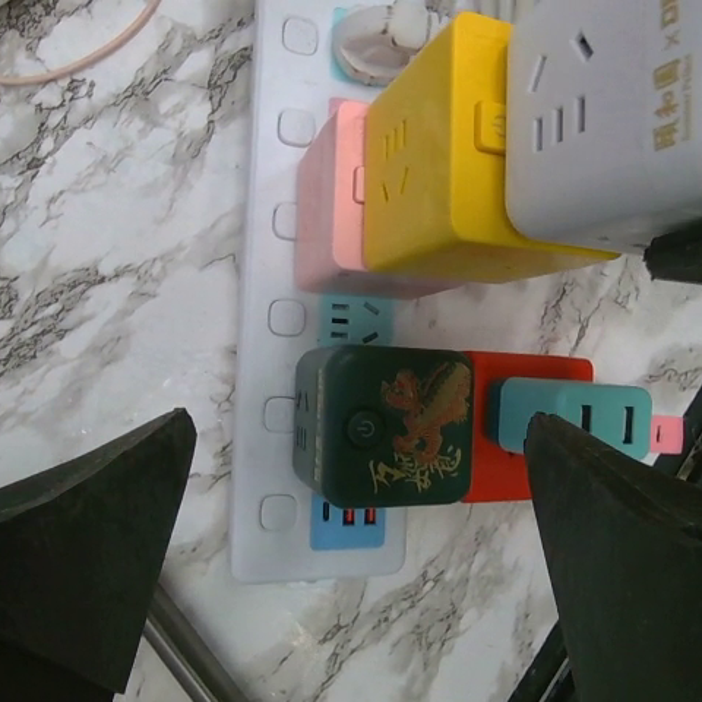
Q1. In the photo, compared with the dragon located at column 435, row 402, is the long white power strip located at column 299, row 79 down or up?
A1. up

Q2. Which side of the dragon are the gripper jaws on in the image, right or left?
A2. left

Q3. In which horizontal direction in the image should the gripper be moved to increase its clearance from the long white power strip?
A3. right

Q4. Picture-wise, is the pink outlet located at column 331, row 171 up or down from the dragon?
A4. up

Q5. From the camera's perspective, does the hand sit right or left of the pink outlet?
A5. right

